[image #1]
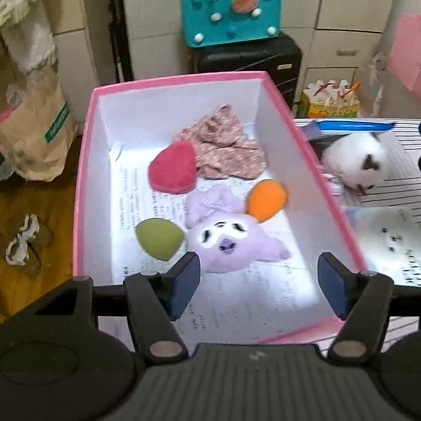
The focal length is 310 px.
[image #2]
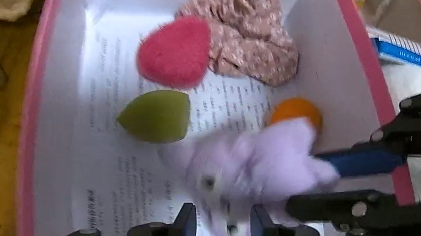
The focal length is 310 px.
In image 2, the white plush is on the right.
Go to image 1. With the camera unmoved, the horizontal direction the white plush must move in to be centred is left.
